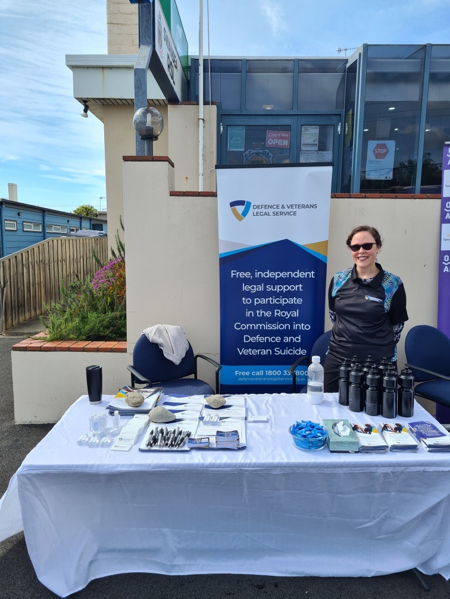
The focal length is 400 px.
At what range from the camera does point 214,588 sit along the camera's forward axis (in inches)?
74.5

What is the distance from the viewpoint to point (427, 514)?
1842 millimetres

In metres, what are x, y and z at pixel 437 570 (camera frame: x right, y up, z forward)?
(0.99, -1.27, 1.88)

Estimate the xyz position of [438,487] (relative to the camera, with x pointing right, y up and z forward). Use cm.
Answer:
(96, -85, 180)

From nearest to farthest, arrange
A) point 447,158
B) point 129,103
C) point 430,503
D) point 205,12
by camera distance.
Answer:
point 430,503 → point 447,158 → point 205,12 → point 129,103

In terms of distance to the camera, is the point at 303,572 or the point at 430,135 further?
the point at 430,135

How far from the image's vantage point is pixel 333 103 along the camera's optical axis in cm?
597

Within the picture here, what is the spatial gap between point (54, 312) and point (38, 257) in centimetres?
366

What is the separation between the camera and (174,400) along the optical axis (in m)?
2.41

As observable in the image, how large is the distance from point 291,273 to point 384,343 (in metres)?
1.02

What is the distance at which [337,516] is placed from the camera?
1.84 m

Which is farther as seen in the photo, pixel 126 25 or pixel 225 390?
pixel 126 25

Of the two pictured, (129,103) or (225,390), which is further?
(129,103)

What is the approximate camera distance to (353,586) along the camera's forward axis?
6.18 ft

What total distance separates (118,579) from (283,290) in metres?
2.24

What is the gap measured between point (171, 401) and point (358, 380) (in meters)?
1.08

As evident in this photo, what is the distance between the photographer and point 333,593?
1.85m

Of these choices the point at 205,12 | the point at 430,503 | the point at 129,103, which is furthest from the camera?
the point at 129,103

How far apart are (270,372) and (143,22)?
339 centimetres

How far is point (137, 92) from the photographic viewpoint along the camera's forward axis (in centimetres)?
378

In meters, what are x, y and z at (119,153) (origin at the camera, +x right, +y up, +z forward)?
(-1.69, 2.33, 6.41)

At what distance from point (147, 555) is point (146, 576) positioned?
0.16 m

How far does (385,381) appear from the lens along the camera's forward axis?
204 centimetres
